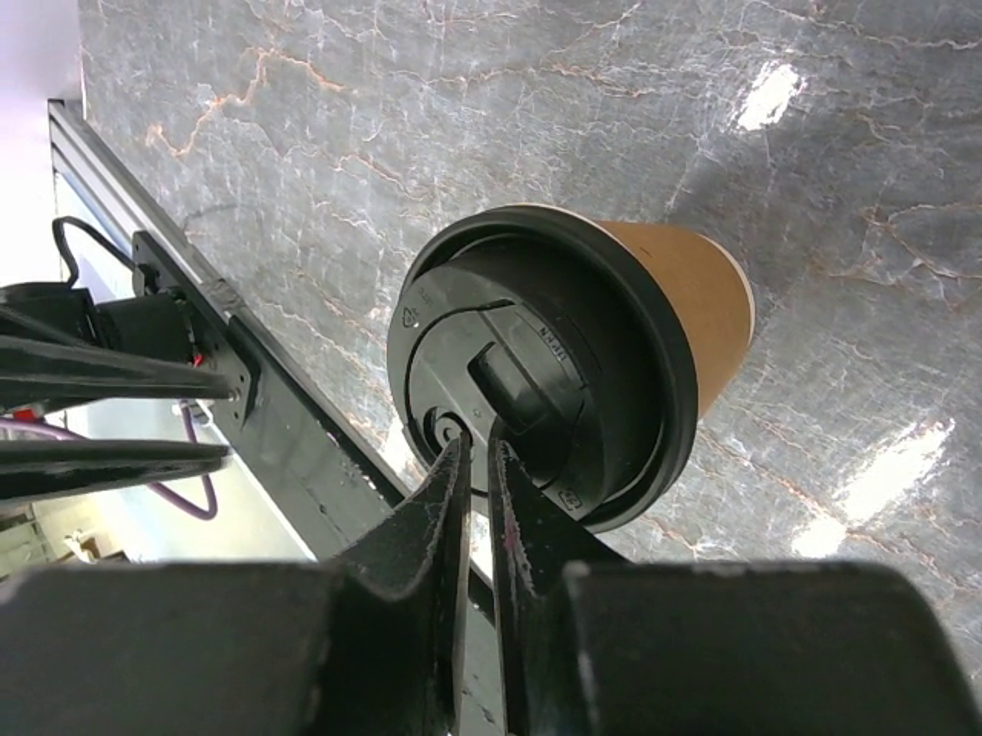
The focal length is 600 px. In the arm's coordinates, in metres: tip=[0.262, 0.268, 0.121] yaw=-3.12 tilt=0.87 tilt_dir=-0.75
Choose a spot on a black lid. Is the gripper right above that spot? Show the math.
Black lid: at (533, 336)
Where the gripper would land: (484, 451)
Offset right in the image: about 0.017 m
Offset up in the image: about 0.034 m
Image right, in the arm's axes = (cos(yaw), sin(yaw)) = (cos(-3.12), sin(-3.12)) = (-1.000, -0.022)
Image up, in the arm's axes = (-sin(yaw), cos(yaw)) = (0.022, -1.000)
Move = offset right * image right + offset up * image up = 0.017 * (-1.000, -0.022) + 0.034 * (0.022, -1.000) = (-0.016, -0.034) m
New position = tip + move = (0.262, 0.268) + (-0.016, -0.034) = (0.246, 0.234) m
Distance to move = sqrt((-0.016)^2 + (-0.034)^2) = 0.038 m
Lined up (within 0.02 m)? 0.038 >= 0.02, so no
